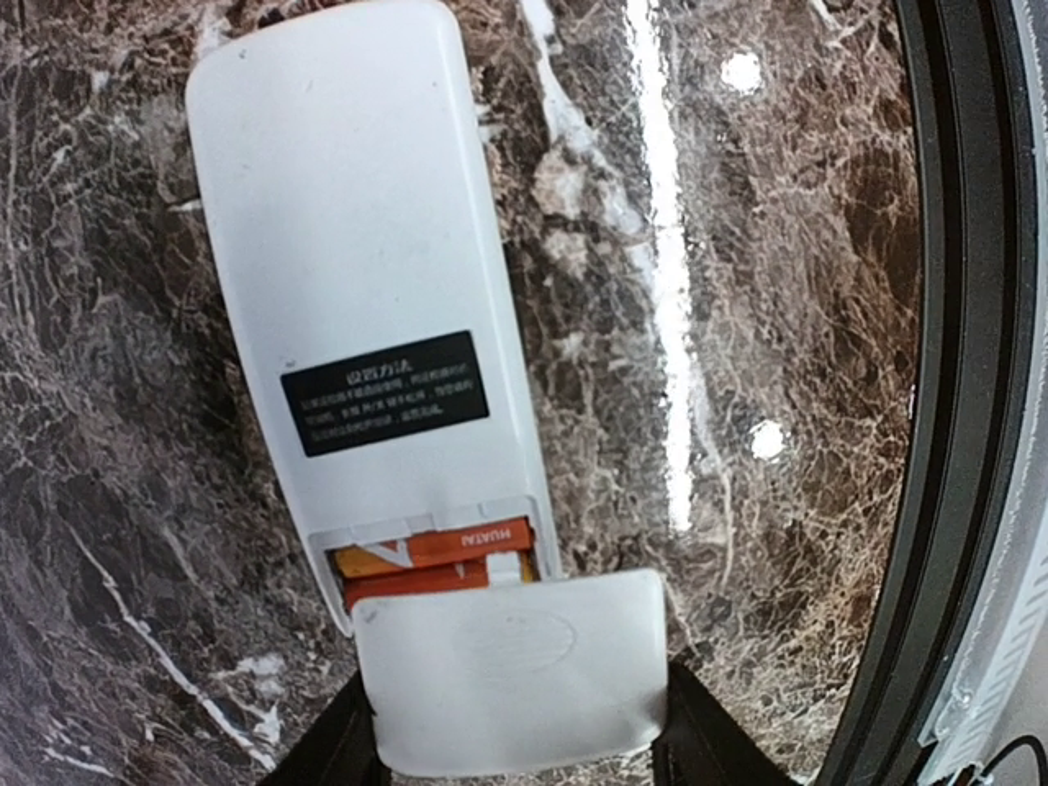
Give your best guess for how wide the dark label is. Reply in plain English.
From the image, the width of the dark label is estimated at 0.016 metres.
